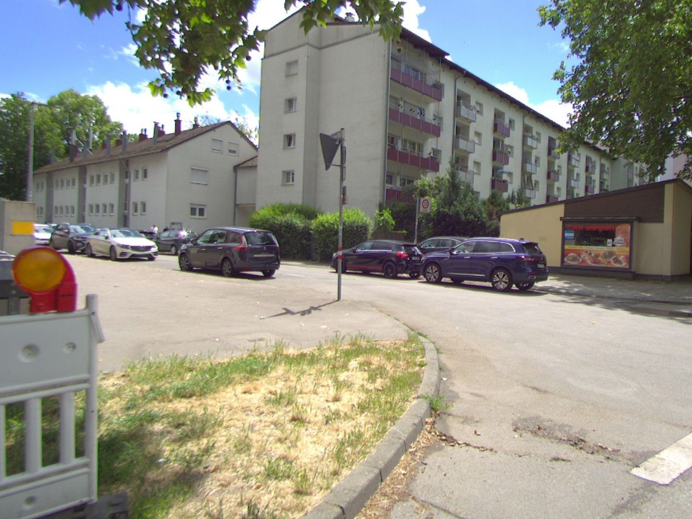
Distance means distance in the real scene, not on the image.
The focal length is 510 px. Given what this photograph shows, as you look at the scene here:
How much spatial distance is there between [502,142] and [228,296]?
152 feet

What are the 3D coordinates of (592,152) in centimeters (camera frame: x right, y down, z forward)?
(3624, -1508, 7192)

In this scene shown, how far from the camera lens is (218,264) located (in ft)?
59.8

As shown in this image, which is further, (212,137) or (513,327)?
(212,137)

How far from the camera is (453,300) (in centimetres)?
1244

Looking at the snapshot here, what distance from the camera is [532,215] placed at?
2521cm

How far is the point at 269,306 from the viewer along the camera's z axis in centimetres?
997

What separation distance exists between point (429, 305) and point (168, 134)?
146ft

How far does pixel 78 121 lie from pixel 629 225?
2920 inches

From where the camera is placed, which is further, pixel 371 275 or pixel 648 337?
pixel 371 275

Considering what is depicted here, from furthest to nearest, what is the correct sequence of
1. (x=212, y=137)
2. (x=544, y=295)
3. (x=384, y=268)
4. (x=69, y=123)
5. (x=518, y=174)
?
(x=69, y=123)
(x=518, y=174)
(x=212, y=137)
(x=384, y=268)
(x=544, y=295)

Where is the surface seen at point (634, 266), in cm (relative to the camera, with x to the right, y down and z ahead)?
(1259, 31, 2135)

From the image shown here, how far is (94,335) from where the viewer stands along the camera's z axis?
694 centimetres

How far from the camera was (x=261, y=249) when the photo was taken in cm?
1669

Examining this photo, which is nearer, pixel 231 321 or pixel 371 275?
pixel 231 321

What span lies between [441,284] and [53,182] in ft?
180

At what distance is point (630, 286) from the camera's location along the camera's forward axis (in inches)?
694

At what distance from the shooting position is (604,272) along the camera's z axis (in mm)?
22316

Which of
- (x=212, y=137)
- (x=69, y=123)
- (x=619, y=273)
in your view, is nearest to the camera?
(x=619, y=273)

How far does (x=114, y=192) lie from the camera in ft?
155

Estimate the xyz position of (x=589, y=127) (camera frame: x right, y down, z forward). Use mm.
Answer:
(12021, -6249, 24107)

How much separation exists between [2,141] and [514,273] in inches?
2616

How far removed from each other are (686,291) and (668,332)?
31.2ft
